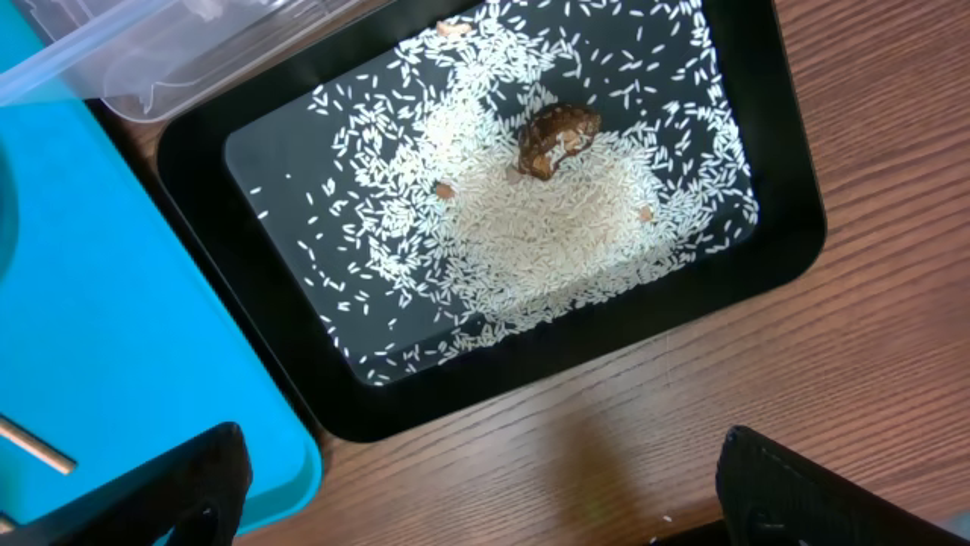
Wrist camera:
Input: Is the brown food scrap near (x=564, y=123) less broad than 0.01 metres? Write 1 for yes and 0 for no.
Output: 0
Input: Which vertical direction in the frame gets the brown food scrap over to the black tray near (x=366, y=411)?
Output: Down
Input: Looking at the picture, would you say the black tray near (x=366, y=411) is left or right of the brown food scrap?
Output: Left
